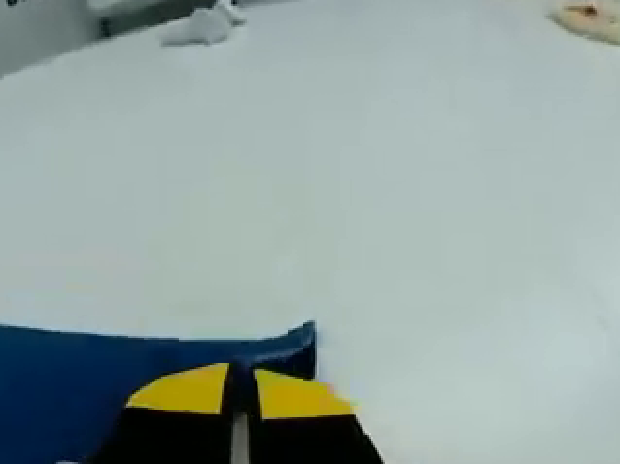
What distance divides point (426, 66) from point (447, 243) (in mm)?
304

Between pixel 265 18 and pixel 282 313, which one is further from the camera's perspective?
pixel 265 18

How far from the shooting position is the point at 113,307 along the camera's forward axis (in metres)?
0.230

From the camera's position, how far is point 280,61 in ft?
1.721

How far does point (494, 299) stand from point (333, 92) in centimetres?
29.6

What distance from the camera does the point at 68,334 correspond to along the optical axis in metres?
0.205

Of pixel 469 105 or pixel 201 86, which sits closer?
pixel 469 105

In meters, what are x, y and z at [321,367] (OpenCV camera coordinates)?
(0.008, 0.068, 0.199)

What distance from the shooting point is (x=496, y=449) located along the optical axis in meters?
0.156

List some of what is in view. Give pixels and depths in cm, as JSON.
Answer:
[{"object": "crumpled white cloth", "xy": [201, 26], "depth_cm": 61.8}, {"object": "blue sleeve", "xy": [6, 395], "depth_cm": 17.0}]

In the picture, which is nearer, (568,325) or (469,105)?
(568,325)

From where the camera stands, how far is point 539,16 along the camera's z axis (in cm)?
66.6

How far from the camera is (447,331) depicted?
0.683ft

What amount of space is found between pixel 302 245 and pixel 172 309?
9.0cm

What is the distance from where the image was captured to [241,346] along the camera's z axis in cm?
19.8

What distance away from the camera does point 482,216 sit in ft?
0.881

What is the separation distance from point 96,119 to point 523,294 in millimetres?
482

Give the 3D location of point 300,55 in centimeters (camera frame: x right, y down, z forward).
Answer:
(-0.8, -24.4, 53.6)
